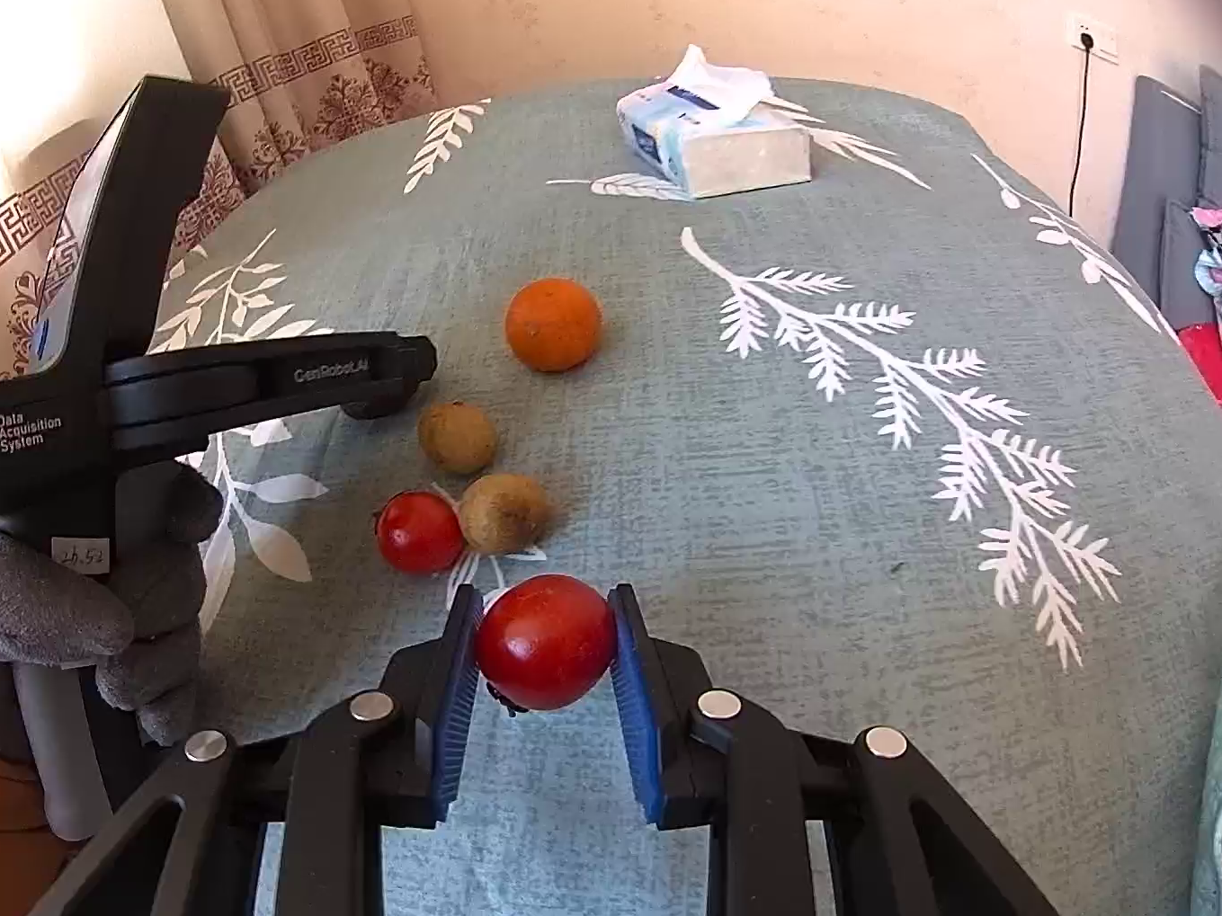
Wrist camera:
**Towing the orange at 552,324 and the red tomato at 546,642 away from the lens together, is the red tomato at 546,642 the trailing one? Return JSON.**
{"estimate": "yes"}

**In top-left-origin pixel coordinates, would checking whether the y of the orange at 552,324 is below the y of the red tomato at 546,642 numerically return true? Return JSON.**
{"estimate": "yes"}

